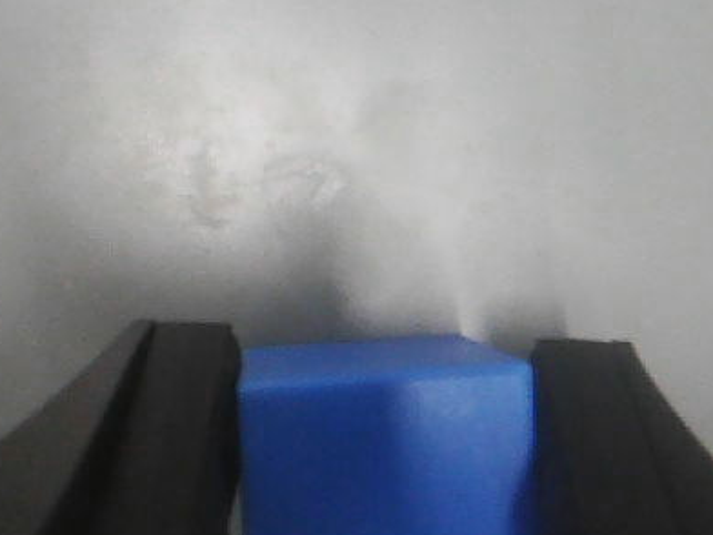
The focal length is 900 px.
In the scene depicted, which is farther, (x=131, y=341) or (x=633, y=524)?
(x=131, y=341)

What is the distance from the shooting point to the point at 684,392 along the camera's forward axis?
152 millimetres

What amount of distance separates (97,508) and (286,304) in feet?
0.214

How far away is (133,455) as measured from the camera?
0.298ft

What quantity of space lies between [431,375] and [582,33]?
3.01 inches

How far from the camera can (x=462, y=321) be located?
149 mm

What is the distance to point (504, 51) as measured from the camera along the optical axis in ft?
0.494

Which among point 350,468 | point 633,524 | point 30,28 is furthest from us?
point 30,28

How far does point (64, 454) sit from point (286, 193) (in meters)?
0.071

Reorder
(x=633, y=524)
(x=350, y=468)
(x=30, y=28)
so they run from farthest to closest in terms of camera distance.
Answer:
1. (x=30, y=28)
2. (x=350, y=468)
3. (x=633, y=524)

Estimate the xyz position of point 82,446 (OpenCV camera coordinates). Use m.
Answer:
(-0.025, 0.016, 0.084)

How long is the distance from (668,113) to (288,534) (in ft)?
0.316

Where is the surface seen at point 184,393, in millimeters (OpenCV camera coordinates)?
(-19, 14, 101)

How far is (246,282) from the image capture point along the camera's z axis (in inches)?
5.72

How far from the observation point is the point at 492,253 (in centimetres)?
15.0

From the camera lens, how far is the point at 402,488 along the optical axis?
10.2 cm

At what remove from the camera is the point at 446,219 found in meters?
0.149

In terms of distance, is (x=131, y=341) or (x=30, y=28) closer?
(x=131, y=341)

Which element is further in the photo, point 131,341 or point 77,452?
point 131,341

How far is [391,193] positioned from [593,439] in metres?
0.065

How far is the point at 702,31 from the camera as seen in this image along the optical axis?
15.2 centimetres

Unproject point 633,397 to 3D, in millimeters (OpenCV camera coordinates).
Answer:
(31, 14, 102)
